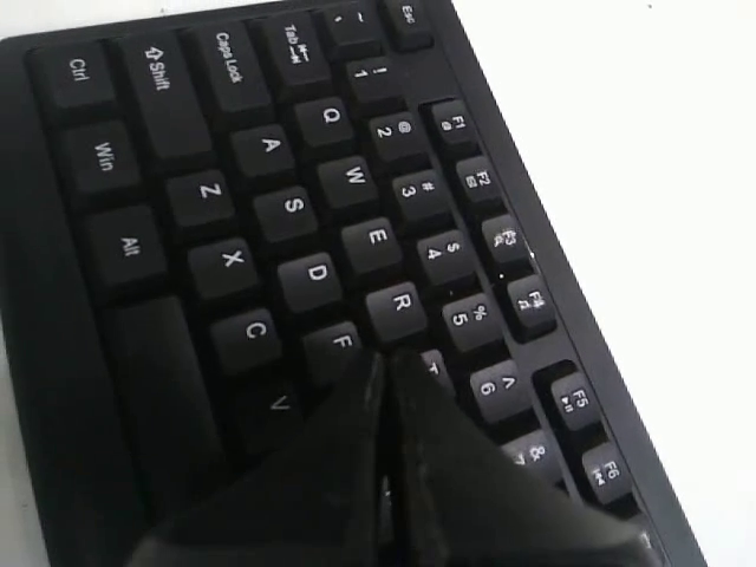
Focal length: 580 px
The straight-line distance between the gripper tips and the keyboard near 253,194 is 6.9 cm.
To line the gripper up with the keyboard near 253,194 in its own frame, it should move 3.3 cm left and 3.6 cm up.
